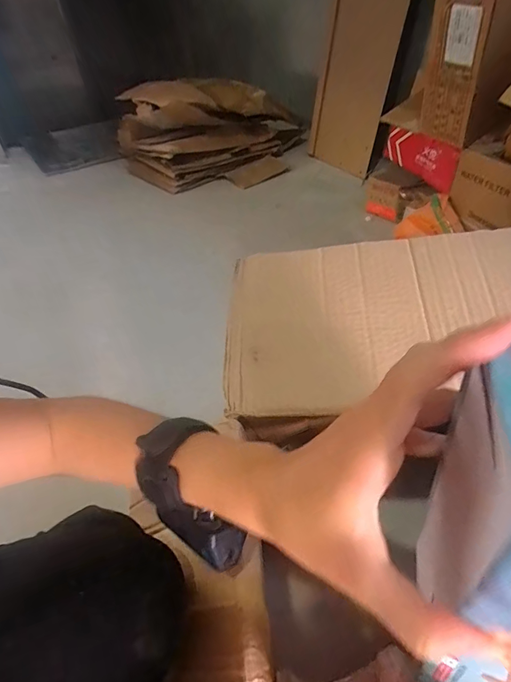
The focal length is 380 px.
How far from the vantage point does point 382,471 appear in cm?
14.8

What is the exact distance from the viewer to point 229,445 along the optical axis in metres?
0.230

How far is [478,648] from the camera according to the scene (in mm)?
133

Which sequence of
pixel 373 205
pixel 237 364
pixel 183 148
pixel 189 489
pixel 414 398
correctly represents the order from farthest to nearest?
pixel 183 148 → pixel 373 205 → pixel 237 364 → pixel 189 489 → pixel 414 398

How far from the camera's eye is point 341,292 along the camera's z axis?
1.298 ft

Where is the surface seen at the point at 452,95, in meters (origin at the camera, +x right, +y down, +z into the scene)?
(0.444, -0.553, 0.855)

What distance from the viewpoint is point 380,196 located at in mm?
1310

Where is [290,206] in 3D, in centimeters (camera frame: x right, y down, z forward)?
(15.2, -58.4, 164.3)

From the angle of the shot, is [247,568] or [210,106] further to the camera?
[210,106]

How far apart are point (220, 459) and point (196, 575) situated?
15.7cm

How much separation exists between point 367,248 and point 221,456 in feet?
0.966

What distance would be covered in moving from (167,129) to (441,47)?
3.627ft

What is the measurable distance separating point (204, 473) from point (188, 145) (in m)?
1.642

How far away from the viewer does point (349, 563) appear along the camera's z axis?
156mm

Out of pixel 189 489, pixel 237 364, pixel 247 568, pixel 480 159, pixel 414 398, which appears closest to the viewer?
pixel 414 398

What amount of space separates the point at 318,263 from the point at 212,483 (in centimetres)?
27.6

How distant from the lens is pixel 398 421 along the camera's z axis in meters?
0.139

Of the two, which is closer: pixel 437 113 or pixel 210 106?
pixel 437 113

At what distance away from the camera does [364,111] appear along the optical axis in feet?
4.921

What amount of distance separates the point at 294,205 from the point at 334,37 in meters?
0.613

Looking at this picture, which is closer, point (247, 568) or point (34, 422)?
point (34, 422)

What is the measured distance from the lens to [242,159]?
1663 millimetres

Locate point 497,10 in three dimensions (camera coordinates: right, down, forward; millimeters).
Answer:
(448, -612, 702)
